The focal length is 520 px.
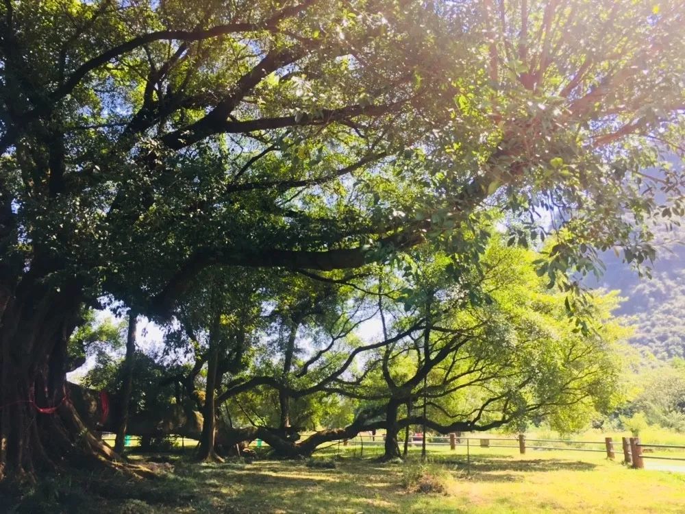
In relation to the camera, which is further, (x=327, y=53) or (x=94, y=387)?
(x=94, y=387)

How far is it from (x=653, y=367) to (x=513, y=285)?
51.2 metres

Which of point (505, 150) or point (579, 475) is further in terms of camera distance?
point (579, 475)

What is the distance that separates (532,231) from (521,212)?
123 centimetres

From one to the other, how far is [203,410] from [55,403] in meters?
9.08

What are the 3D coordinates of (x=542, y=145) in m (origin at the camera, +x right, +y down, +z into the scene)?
(1.74, -0.97, 4.50)

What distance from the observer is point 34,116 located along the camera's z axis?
6.98 meters

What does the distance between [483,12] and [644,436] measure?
98.8ft

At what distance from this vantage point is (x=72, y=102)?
8125 millimetres

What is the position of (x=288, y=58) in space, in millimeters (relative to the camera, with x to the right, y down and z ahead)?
(-806, -2936, 7648)

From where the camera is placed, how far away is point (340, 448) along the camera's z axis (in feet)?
105

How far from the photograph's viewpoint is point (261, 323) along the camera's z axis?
1605 centimetres

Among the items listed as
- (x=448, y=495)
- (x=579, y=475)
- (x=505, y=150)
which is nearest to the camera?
(x=505, y=150)

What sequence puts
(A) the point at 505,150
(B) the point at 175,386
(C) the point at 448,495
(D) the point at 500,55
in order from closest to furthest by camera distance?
(A) the point at 505,150 → (D) the point at 500,55 → (C) the point at 448,495 → (B) the point at 175,386

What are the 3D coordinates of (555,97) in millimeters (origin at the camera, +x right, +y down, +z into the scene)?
(1655, -1235, 4008)

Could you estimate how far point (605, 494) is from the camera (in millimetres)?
9695

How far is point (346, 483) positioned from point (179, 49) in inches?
370

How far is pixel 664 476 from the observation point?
12430mm

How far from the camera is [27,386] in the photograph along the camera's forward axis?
7.81 m

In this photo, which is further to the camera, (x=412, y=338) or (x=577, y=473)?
(x=412, y=338)

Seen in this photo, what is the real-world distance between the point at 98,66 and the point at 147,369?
11514mm

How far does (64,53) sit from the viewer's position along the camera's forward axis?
24.8 ft

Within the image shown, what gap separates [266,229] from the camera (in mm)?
8062
